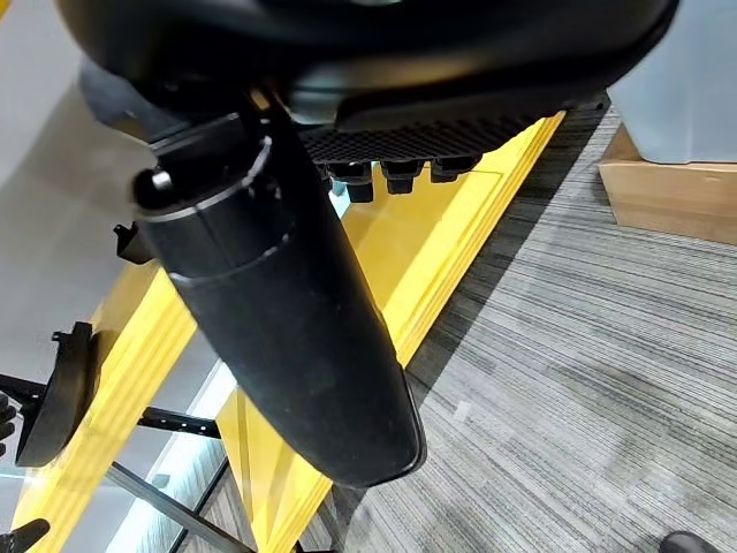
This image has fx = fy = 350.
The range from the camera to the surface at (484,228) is 64.6 centimetres.
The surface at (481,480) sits 64.0 centimetres from the camera.
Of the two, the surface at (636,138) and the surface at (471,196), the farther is the surface at (471,196).
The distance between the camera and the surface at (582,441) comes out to 56.8 centimetres.
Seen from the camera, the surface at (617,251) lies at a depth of 67.1 centimetres.
